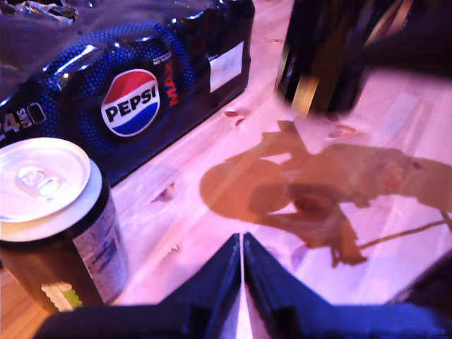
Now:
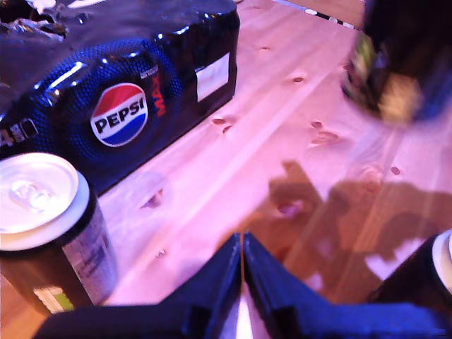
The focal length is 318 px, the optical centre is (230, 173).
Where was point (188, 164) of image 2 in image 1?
[201, 157]
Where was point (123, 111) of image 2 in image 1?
[134, 99]
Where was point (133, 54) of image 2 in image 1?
[145, 38]
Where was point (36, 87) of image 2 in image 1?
[44, 69]
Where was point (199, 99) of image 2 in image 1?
[212, 90]
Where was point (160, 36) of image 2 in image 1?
[174, 20]
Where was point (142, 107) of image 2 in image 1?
[154, 96]
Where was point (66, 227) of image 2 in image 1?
[77, 217]
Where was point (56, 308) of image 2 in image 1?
[65, 305]
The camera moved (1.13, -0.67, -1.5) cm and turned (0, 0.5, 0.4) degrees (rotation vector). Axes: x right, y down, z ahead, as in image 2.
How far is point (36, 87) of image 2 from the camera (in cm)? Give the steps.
Same point in image 1: (44, 69)
Lens distortion: small
Corrected for the turn = (44, 69) rotated by (0, -0.5, -0.4) degrees = (40, 70)
Parallax in y = 70 − 87 = -17 px
Pixels from centre = 70 − 173 = -103 px
Depth = (focal length × move down − pixels from centre × move ahead) ÷ parallax = (318 × (-0.67) − (-103) × (-1.5)) ÷ (-17) = (-213.06 − 154.5) ÷ (-17) = -367.56 ÷ (-17) = 21.6 cm
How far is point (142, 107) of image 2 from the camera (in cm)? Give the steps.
Same point in image 1: (154, 96)
Lens distortion: small
Corrected for the turn = (154, 96) rotated by (0, -0.5, -0.4) degrees = (151, 96)
Parallax in y = 96 − 107 = -11 px
Pixels from centre = 96 − 173 = -77 px
Depth = (focal length × move down − pixels from centre × move ahead) ÷ parallax = (318 × (-0.67) − (-77) × (-1.5)) ÷ (-11) = (-213.06 − 115.5) ÷ (-11) = -328.56 ÷ (-11) = 29.9 cm
